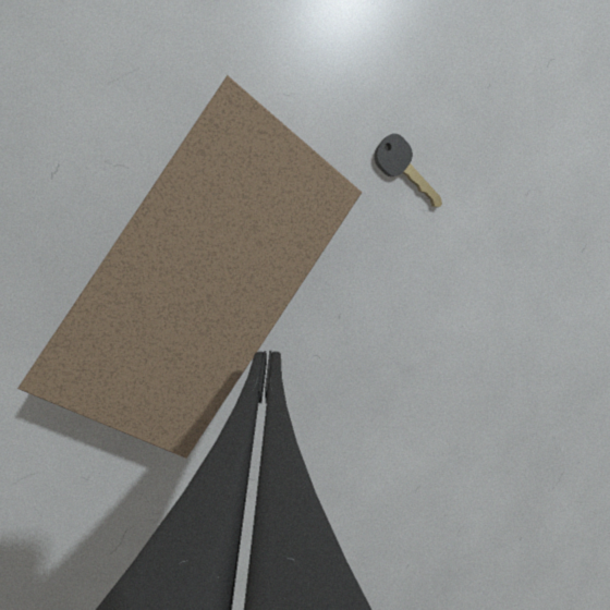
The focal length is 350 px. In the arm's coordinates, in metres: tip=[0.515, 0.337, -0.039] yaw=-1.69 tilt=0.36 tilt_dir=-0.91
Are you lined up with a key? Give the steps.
Key: at (401, 165)
Where the gripper would land: (260, 344)
Gap right in the image ~ 0.078 m
Gap up in the image ~ 0.081 m
Image right, in the arm's axes = (cos(yaw), sin(yaw)) = (cos(-1.69), sin(-1.69)) = (-0.119, -0.993)
Image up, in the arm's axes = (-sin(yaw), cos(yaw)) = (0.993, -0.119)
Move = gap right * image right + gap up * image up = 0.078 * (-0.119, -0.993) + 0.081 * (0.993, -0.119) = (0.071, -0.087) m
Goal = tip + move = (0.515, 0.337) + (0.071, -0.087) = (0.586, 0.250) m
Distance to move = sqrt(0.071**2 + (-0.087)**2) = 0.112 m
Lined up (within 0.02 m)? 0.112 >= 0.02, so no
